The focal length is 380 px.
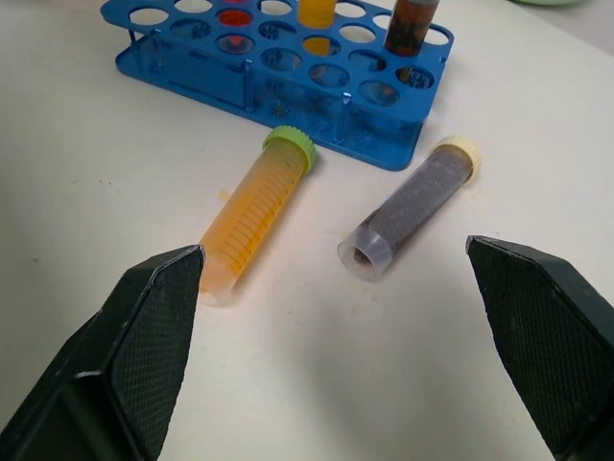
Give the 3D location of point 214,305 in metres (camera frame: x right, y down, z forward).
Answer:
(-0.047, 0.041, 0.203)

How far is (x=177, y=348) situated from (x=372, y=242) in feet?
0.48

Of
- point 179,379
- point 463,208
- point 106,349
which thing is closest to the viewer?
point 106,349

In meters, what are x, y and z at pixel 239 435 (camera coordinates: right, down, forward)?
(-0.028, 0.093, 0.170)

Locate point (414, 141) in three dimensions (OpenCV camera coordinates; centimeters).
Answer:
(8.3, -6.5, 27.9)

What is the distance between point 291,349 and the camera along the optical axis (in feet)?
0.64

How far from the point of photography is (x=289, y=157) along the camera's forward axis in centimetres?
23.9

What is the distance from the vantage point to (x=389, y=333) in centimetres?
20.1

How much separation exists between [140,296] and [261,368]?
13.4 cm

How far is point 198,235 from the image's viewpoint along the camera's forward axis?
22.7cm

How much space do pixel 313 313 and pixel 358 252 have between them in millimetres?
49

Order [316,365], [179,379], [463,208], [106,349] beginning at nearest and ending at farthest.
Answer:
[106,349], [179,379], [316,365], [463,208]

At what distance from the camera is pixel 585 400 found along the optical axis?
0.06m

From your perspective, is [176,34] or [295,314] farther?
[176,34]

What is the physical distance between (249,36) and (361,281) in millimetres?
202

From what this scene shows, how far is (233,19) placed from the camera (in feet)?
1.00

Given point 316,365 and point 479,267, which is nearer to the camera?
point 479,267

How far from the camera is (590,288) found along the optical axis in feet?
0.22

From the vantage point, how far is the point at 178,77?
0.29 meters

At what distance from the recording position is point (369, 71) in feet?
0.89

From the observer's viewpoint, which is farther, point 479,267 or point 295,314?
point 295,314

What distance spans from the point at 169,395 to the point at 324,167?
21.4cm

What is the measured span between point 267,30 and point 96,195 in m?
0.18
